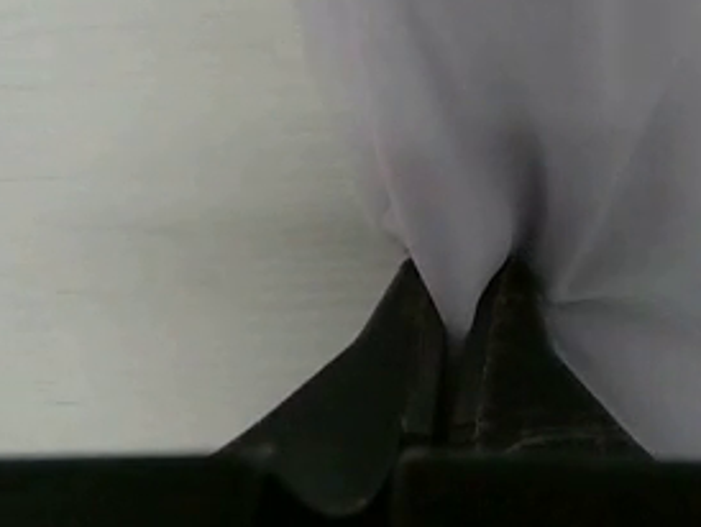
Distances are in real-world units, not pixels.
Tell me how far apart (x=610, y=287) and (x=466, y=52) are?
4.2cm

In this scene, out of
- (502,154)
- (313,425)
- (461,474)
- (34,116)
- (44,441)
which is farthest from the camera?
(44,441)

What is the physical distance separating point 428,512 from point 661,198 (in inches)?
4.54

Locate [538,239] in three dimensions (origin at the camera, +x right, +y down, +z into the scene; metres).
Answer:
(0.027, -0.004, 0.144)

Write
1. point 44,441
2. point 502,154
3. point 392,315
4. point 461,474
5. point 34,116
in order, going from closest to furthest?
point 461,474, point 392,315, point 502,154, point 34,116, point 44,441

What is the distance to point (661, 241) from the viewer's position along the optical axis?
0.144 m

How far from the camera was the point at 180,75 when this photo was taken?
0.158 metres

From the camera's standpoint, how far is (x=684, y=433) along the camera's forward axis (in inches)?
6.04

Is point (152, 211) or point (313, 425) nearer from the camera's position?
point (313, 425)

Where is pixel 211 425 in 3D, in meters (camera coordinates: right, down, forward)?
(-0.023, 0.028, 0.182)

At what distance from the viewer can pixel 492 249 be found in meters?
0.137

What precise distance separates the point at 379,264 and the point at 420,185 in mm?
28

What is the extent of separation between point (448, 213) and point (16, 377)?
90 mm

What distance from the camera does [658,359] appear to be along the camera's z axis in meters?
0.151

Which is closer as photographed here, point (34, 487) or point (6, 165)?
point (34, 487)

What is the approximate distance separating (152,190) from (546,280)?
0.065m

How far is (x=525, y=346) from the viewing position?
10.7 centimetres

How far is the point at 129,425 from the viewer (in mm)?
186

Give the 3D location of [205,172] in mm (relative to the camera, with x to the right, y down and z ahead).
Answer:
(-22, -15, 163)

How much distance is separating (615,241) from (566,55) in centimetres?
2.9

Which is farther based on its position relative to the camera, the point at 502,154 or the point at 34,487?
the point at 502,154

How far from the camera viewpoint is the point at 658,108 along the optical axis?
5.40 inches

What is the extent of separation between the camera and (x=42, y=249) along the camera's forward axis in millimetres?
175
